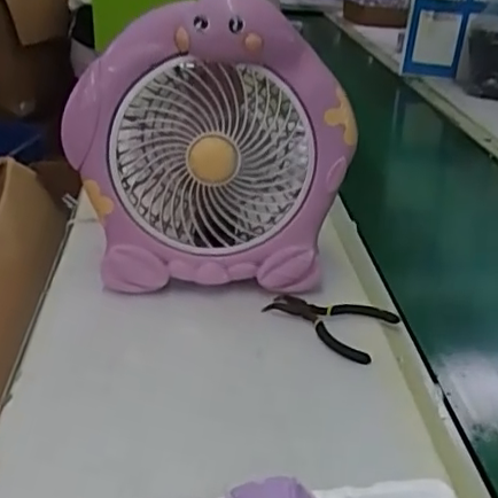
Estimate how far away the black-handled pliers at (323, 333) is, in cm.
63.0
